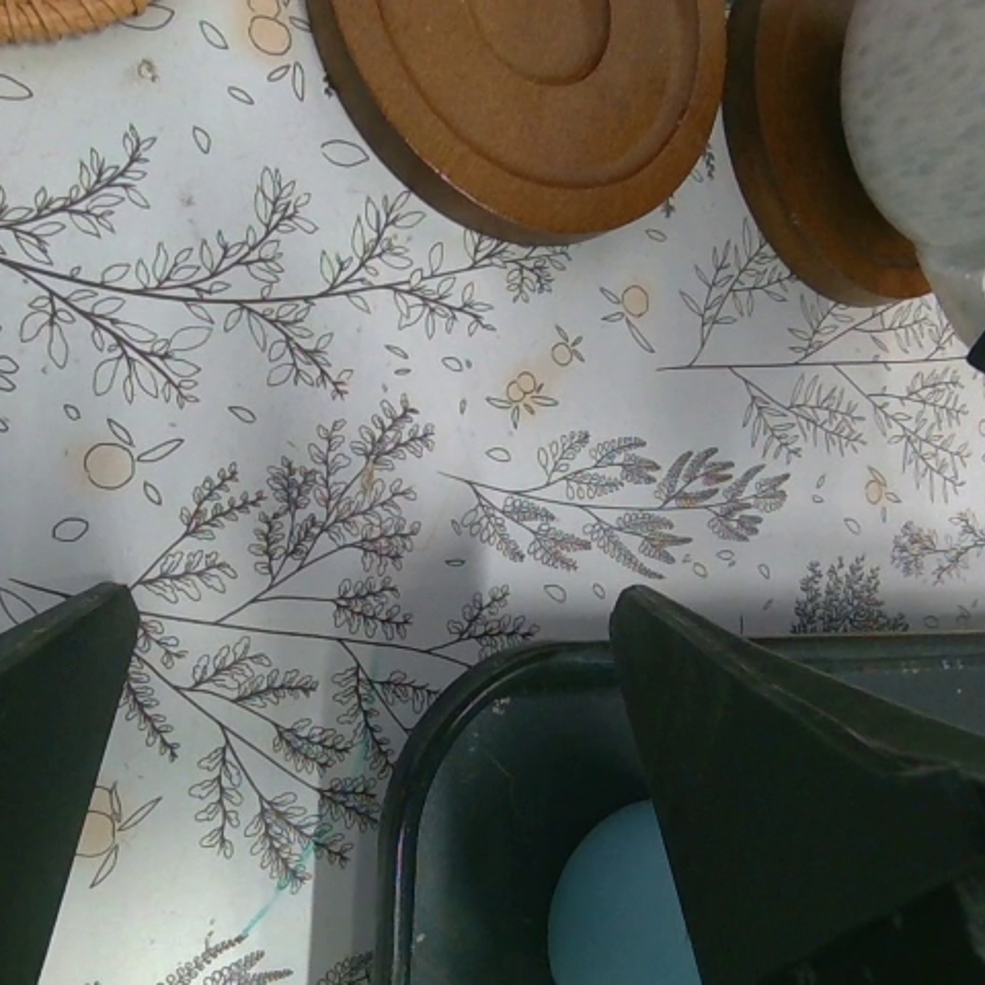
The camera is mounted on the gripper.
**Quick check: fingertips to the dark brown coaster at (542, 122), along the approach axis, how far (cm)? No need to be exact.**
10 cm

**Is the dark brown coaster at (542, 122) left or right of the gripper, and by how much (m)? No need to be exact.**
right: 0.04 m

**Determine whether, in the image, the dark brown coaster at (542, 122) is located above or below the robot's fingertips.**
above

